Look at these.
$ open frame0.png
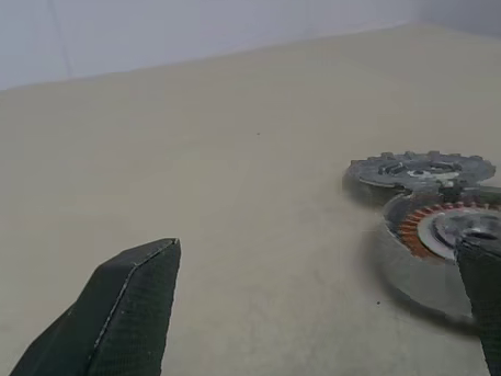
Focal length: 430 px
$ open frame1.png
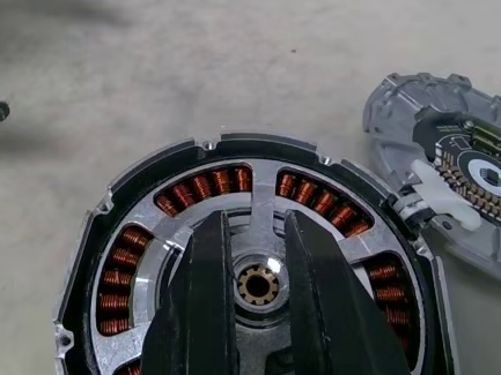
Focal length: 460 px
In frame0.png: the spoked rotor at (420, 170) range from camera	270 mm
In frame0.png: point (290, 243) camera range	235 mm
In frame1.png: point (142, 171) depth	113 mm
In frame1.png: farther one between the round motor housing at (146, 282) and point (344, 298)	the round motor housing at (146, 282)
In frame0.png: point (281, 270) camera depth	216 mm
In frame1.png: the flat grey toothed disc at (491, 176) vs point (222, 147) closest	point (222, 147)
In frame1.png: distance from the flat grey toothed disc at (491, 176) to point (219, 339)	114 mm
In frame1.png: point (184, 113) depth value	161 mm
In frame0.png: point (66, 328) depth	65 mm
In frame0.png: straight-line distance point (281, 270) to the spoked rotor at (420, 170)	119 mm
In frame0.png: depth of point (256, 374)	161 mm
